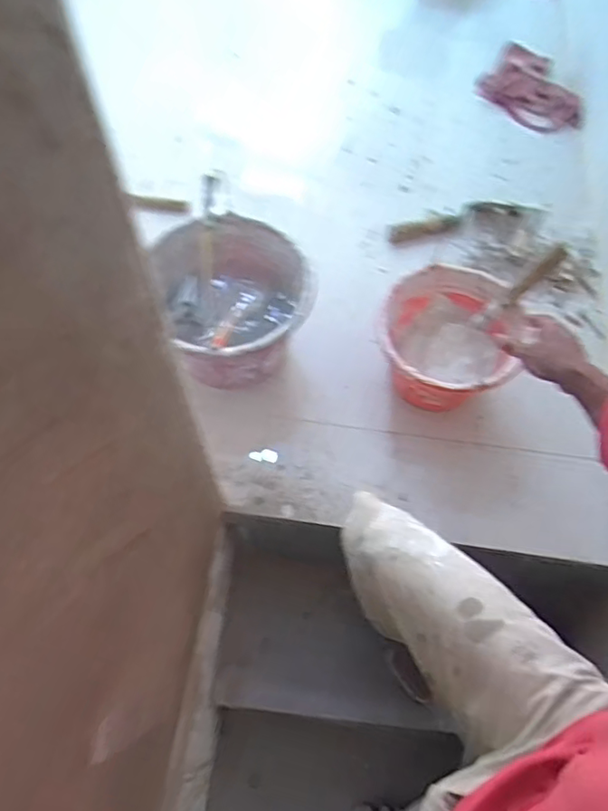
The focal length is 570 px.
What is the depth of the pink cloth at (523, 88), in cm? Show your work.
Edge pixels: (495, 65), (580, 127)
Actual size ~ 28.5 cm
Size in pixels = sqrt((580 - 495)**2 + (127 - 65)**2) = 105 px
Distance from the camera = focal length * actual size / size in pixels = 570 * 28.5 / 105 = 154.7 cm
